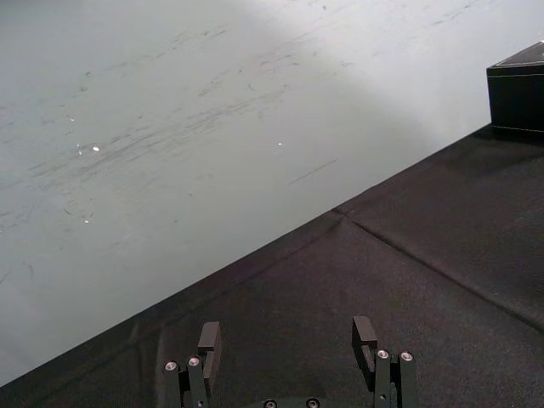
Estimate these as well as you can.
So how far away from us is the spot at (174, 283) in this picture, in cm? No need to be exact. 66 cm
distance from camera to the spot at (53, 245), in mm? 595 mm
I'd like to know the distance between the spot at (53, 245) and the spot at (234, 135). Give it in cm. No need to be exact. 38 cm
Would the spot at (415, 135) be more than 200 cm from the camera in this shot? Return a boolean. false
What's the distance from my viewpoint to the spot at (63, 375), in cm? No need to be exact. 46 cm
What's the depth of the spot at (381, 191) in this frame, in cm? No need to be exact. 55 cm
